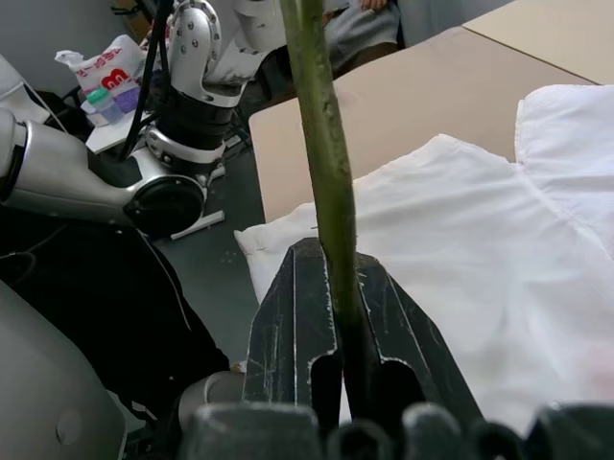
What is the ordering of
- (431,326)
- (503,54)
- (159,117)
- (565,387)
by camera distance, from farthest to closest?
(503,54) → (159,117) → (565,387) → (431,326)

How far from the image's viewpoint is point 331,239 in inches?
2.87

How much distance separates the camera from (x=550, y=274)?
269 millimetres

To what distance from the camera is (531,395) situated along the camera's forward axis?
0.734ft

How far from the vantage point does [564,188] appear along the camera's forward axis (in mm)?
317

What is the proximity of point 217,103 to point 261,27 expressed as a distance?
7.2cm

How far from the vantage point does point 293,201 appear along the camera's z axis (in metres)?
0.47

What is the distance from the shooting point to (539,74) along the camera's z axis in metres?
0.47

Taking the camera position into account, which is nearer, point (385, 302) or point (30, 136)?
point (385, 302)

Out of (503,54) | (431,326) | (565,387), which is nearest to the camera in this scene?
(431,326)

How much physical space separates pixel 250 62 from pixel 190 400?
36.8cm

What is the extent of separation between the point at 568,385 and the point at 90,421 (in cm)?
29.6

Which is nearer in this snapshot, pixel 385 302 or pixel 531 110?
pixel 385 302

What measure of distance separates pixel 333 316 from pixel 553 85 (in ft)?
1.56

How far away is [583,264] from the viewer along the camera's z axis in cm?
26.5

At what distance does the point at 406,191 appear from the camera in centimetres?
39.7

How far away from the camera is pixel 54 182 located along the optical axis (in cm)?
28.7

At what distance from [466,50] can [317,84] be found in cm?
63.9

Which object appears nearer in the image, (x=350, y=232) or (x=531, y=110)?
(x=350, y=232)

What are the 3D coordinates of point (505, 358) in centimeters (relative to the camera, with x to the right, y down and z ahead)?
(13.0, 8.4, 24.2)

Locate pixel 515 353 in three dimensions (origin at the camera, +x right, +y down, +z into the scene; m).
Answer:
(0.137, 0.080, 0.242)

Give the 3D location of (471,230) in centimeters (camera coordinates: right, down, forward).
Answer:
(14.5, 0.2, 32.6)

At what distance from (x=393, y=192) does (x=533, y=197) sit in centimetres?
13.0
